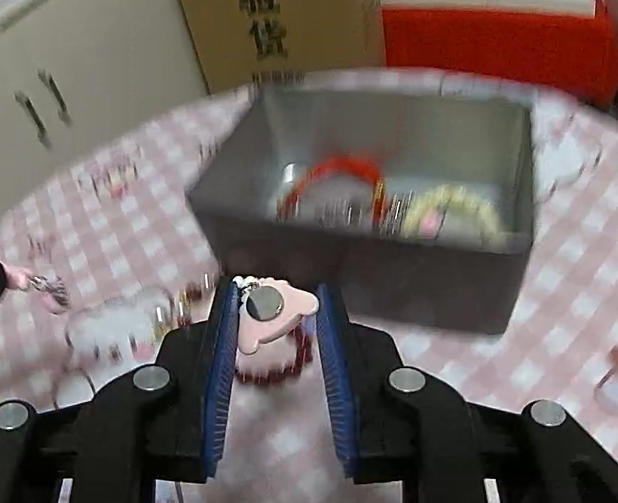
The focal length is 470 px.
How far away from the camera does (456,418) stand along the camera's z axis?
0.247 feet

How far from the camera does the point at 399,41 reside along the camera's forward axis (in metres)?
1.29

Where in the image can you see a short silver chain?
(48, 286)

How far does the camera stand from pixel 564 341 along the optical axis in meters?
0.19

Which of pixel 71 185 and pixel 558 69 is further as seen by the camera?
pixel 558 69

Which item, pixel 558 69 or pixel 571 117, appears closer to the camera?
pixel 571 117

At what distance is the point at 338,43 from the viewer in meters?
1.01

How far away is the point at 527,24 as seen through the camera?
1.12 metres

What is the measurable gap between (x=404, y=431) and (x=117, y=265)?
23.3cm

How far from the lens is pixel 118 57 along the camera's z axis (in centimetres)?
89.7

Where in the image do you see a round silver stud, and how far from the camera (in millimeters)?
(268, 305), 131 millimeters

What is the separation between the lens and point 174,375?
0.09m

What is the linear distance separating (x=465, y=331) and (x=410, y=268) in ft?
0.16

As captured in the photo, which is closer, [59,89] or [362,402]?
[362,402]

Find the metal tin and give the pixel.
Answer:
(428, 286)

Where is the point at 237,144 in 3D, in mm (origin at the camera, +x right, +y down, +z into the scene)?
(-36, -53, 227)

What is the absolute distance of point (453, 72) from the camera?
132.4 cm

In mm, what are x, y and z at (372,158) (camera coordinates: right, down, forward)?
(37, -53, 264)

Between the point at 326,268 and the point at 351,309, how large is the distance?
0.03 metres

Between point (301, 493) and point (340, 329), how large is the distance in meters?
0.11
